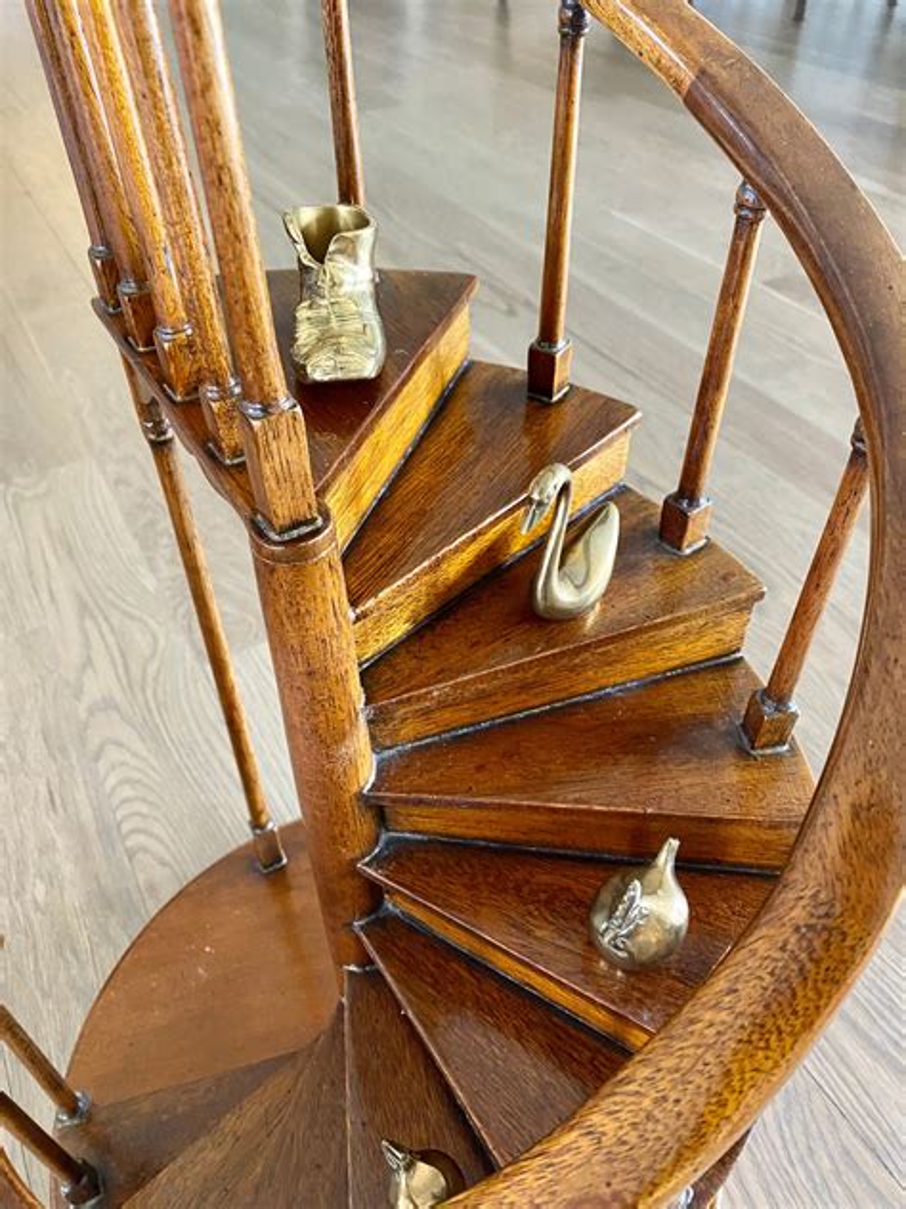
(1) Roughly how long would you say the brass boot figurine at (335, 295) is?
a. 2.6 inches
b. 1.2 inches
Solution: a. 2.6 inches
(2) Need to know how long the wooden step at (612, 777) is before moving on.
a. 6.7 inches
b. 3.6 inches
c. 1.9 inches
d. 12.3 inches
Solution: a. 6.7 inches
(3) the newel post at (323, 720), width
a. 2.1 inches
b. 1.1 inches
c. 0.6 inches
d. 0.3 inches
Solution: b. 1.1 inches
